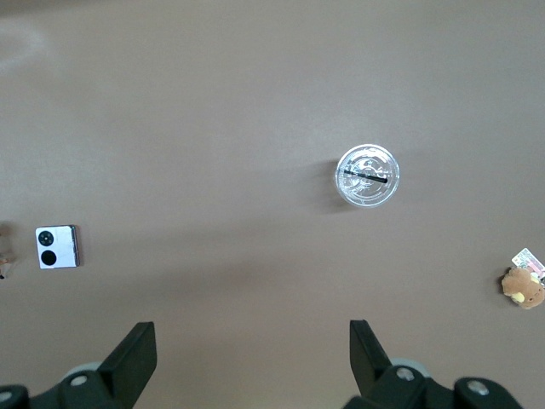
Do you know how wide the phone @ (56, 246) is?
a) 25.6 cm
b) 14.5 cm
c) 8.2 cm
c
